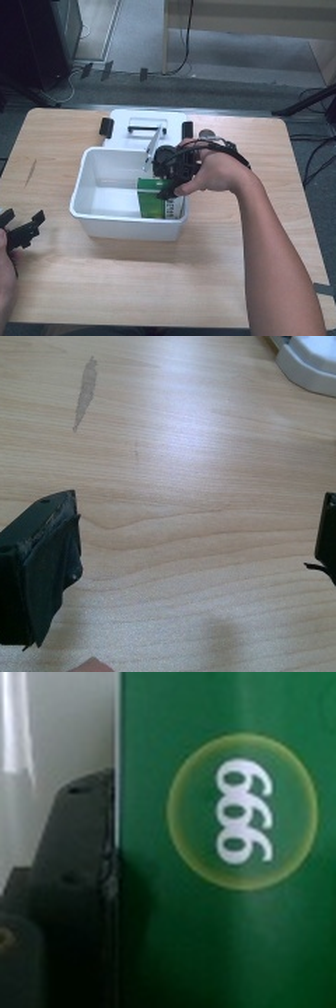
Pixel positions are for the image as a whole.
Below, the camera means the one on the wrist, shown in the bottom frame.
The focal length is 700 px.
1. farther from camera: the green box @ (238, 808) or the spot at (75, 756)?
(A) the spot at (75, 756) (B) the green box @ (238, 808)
(A) the spot at (75, 756)
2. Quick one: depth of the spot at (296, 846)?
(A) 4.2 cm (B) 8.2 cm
(B) 8.2 cm
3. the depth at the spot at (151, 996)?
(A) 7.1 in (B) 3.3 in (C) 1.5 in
(B) 3.3 in
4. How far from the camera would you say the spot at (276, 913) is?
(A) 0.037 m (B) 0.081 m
(B) 0.081 m
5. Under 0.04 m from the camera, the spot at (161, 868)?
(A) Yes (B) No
(B) No
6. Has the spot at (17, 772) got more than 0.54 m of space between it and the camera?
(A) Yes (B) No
(B) No
